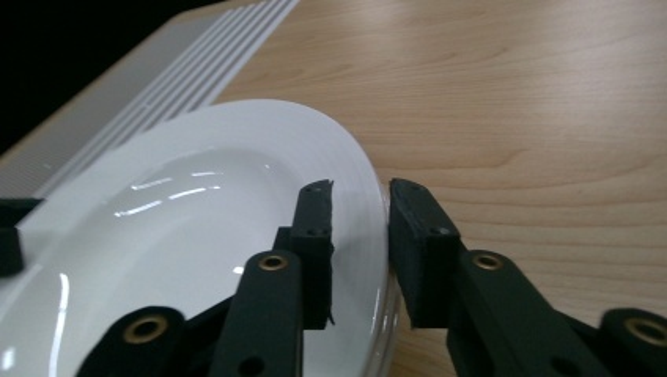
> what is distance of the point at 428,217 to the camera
3.2 in
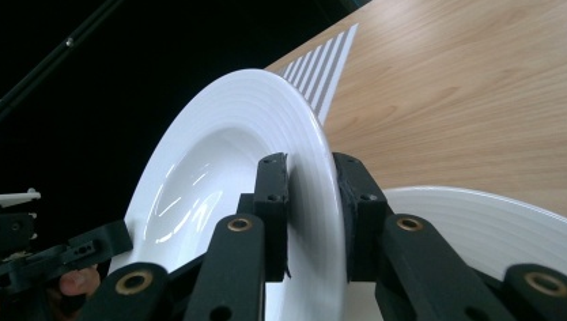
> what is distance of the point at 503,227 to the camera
4.1 in
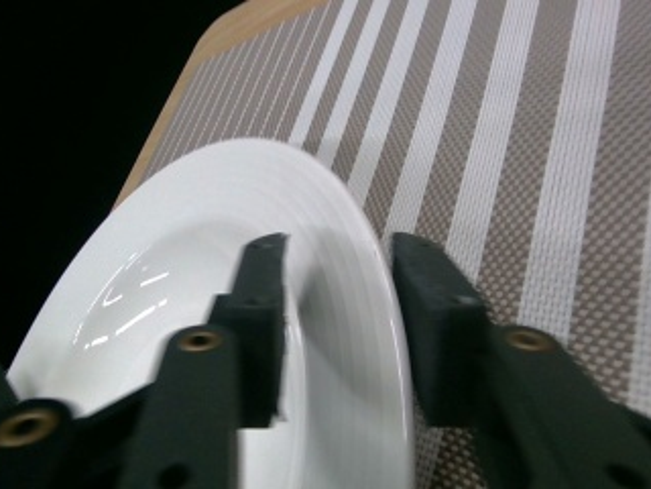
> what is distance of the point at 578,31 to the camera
5.1 in
